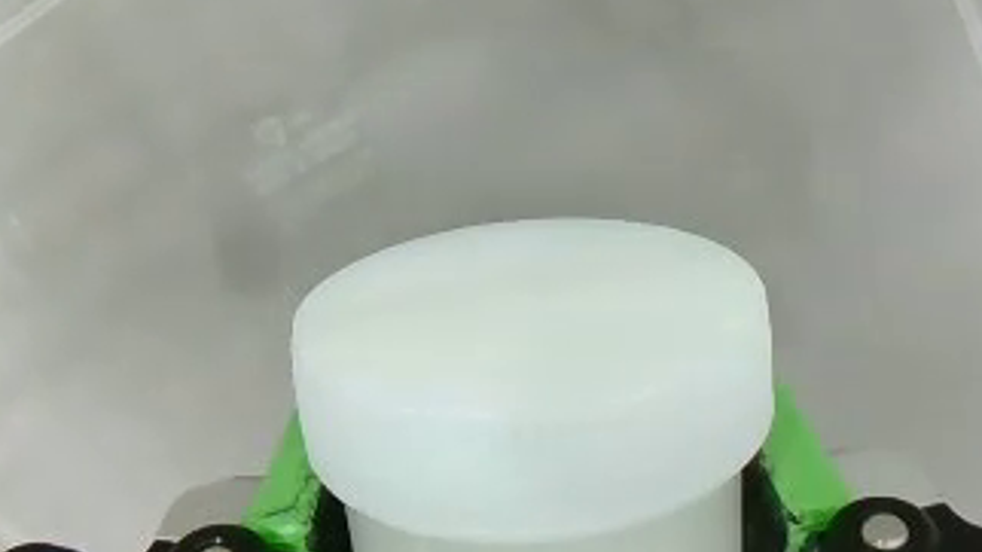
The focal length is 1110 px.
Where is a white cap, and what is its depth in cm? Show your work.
Location: (510, 382)
Edge pixels: (296, 402), (770, 359)
Size in the image = sqrt((770 - 296)^2 + (402 - 359)^2) = 476 px
Physical size: about 5.4 cm
Distance from the camera = focal length * physical size / size in the image = 1110 * 5.4 / 476 = 12.6 cm
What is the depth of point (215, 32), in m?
0.143
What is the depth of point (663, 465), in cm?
11.4
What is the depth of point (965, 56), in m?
0.150
